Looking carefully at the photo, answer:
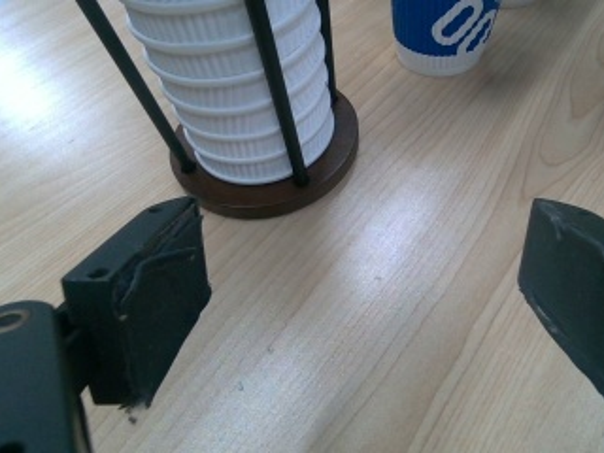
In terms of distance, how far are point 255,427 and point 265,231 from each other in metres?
0.091

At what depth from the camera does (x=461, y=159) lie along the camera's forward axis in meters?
0.217

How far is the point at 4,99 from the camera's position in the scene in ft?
1.035

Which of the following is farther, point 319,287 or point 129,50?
point 129,50

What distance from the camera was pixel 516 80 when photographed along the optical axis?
249mm

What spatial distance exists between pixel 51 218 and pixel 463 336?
22.3cm

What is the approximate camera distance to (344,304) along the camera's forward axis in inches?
7.08

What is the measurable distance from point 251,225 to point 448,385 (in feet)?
0.389

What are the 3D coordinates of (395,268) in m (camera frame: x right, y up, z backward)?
(0.043, -0.020, -0.186)

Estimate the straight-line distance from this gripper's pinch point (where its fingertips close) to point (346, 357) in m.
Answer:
0.084

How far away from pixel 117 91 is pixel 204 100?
0.160 meters

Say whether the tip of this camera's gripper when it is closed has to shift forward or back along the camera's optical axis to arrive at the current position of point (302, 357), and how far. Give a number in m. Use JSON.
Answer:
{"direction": "forward", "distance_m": 0.063}

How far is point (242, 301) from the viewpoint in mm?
189

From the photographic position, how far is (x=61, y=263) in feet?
0.717

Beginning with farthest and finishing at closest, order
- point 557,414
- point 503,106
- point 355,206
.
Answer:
point 503,106 → point 355,206 → point 557,414

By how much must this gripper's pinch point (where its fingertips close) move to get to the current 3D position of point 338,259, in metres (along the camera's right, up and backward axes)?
(0.003, -0.020, -0.087)

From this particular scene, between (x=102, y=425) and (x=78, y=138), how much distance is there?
7.30 inches

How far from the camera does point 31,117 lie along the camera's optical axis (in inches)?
11.71

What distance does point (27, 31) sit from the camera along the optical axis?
374 mm

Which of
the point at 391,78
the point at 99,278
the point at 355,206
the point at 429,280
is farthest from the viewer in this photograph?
the point at 391,78

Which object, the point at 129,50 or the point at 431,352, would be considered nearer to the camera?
the point at 431,352

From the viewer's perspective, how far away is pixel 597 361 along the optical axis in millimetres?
74

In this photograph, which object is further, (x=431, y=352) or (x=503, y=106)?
(x=503, y=106)

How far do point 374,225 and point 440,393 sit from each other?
0.271 ft

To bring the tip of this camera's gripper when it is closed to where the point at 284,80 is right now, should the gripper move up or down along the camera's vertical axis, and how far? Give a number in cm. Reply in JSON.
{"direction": "up", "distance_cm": 5.3}

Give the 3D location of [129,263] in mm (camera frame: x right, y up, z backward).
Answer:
(-31, -7, -77)

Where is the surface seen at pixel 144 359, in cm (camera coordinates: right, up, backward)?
(-3.0, -2.5, -8.0)
